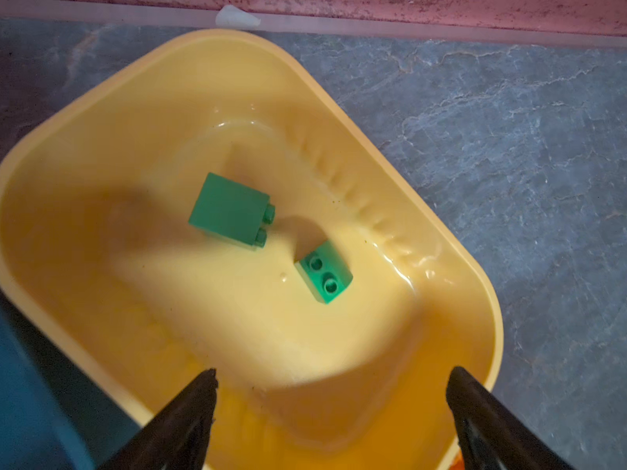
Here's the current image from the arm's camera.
What's the range from the camera to the square green block located at 229,210?
A. 0.10 meters
B. 0.16 meters
C. 0.06 meters
B
In the actual world, the yellow tub located at 52,196 is how far from the square green block located at 229,210?
A. 0.08 meters
B. 0.32 meters
C. 0.13 meters
D. 0.20 meters
A
Between the spot at 403,114 and the spot at 336,271, which is at greater depth?
A. the spot at 403,114
B. the spot at 336,271
A
Work out how far the spot at 320,71 is from the camera's viewpoint.
A. 0.22 meters
B. 0.47 meters
C. 1.01 meters
A
How much distance separates the camera from the yellow tub located at 52,196?
A. 0.07 meters
B. 0.14 meters
B
